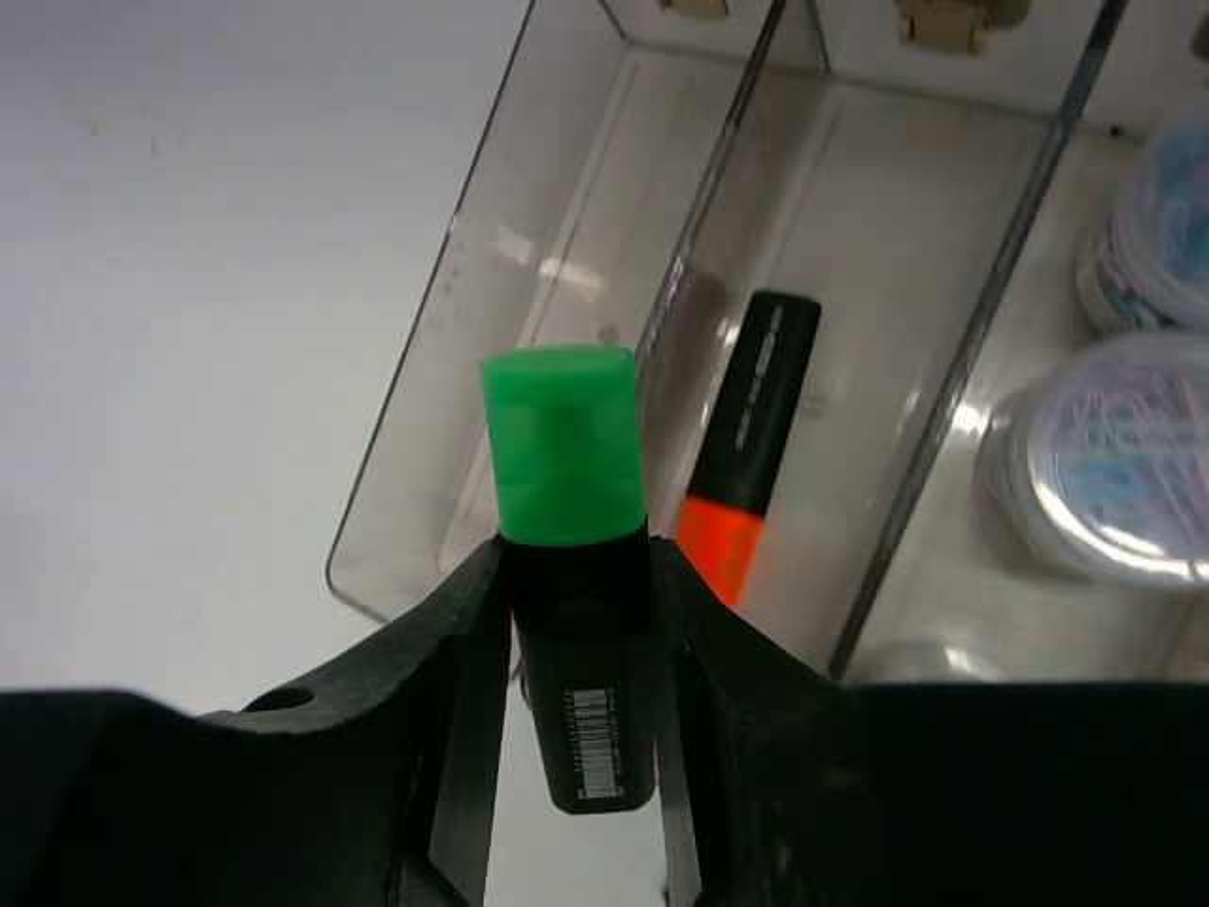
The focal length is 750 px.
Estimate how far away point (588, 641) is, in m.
0.134
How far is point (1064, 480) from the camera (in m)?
0.182
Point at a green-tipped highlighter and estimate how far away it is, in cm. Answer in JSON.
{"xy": [560, 401], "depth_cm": 11.9}
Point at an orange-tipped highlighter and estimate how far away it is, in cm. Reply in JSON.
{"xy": [737, 467], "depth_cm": 24.0}
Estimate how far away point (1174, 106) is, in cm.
20.2
